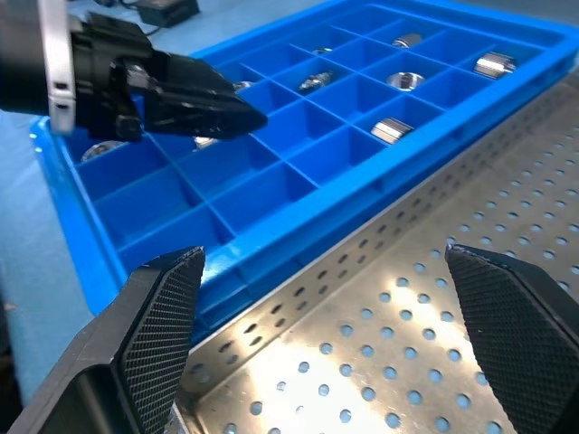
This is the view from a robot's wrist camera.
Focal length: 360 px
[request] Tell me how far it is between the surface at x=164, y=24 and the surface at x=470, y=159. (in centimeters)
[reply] 52.8 centimeters.
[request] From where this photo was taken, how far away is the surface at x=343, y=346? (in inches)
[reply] 7.5 inches.
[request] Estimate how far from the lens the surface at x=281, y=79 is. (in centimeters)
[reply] 31.6 centimeters.
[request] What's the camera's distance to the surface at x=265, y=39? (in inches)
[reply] 13.0 inches.
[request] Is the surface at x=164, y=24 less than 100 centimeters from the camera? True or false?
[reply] True.
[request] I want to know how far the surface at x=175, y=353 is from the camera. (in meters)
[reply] 0.080 meters.
